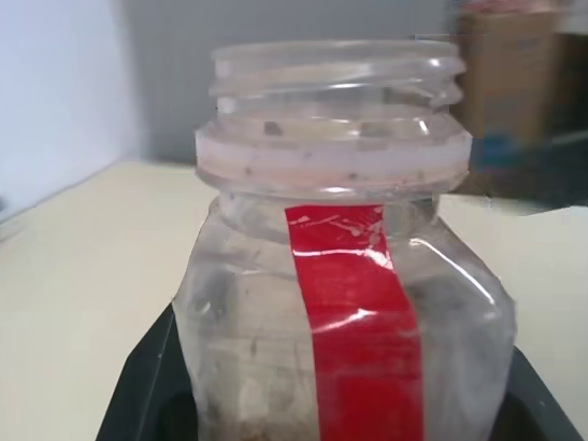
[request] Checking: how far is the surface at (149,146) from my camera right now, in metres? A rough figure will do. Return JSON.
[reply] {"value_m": 0.82}
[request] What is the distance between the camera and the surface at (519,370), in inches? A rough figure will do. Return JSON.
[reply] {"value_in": 3}
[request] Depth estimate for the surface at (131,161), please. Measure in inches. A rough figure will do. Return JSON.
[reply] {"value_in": 30}
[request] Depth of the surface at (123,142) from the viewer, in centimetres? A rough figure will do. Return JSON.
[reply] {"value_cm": 77}
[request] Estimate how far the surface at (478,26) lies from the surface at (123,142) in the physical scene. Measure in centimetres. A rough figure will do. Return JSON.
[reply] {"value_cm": 74}
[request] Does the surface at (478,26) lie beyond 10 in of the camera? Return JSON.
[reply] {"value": true}
